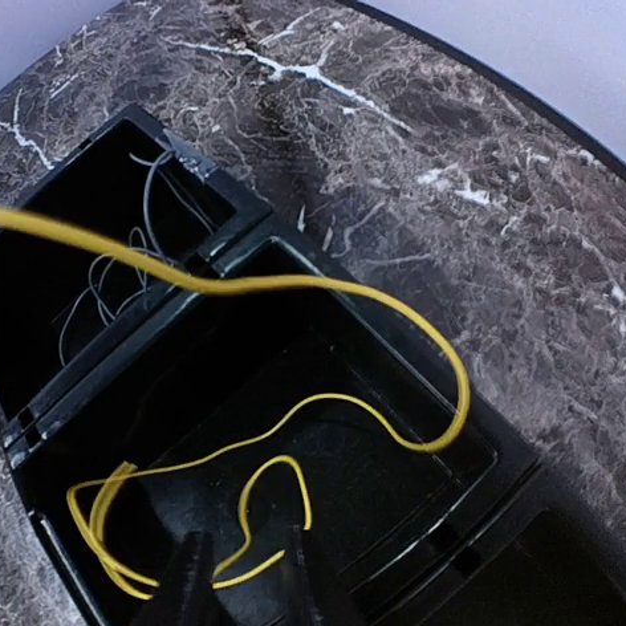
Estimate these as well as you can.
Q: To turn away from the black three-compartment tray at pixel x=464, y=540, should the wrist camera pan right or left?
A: left
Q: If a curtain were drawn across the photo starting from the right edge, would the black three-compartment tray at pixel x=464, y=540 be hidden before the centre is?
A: yes
